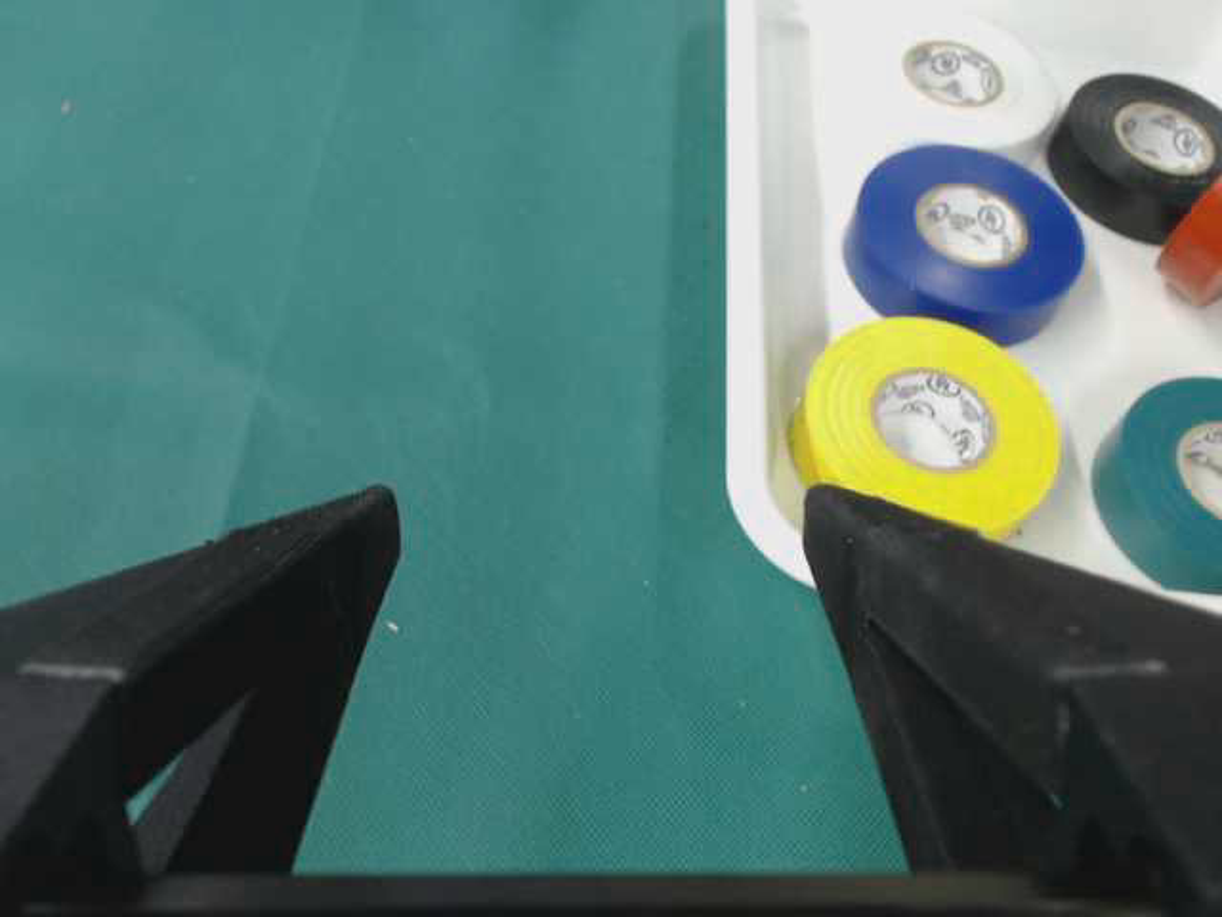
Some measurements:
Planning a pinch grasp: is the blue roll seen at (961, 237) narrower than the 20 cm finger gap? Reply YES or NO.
YES.
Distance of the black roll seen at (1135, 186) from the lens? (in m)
Roughly 0.420 m.
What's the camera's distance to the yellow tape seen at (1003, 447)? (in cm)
It's about 34.9 cm away.
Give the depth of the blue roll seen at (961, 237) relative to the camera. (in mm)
The depth is 421 mm.
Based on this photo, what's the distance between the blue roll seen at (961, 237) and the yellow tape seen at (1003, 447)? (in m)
My estimate is 0.102 m.
